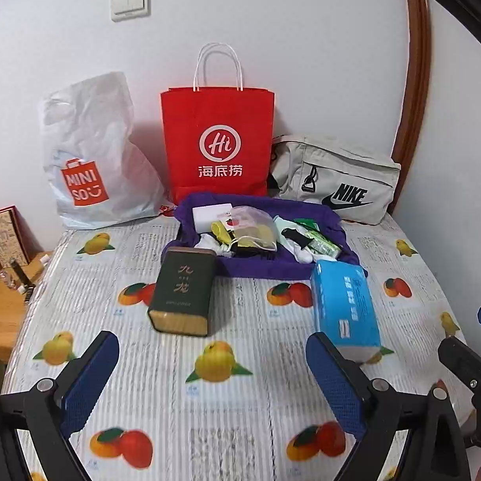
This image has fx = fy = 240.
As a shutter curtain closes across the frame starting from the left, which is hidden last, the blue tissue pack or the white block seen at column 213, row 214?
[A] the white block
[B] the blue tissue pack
B
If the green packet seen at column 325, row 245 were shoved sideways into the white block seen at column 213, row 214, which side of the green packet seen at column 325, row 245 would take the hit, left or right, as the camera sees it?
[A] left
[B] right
A
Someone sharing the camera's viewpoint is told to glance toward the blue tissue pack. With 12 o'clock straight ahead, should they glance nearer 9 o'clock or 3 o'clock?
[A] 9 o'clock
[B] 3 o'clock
B
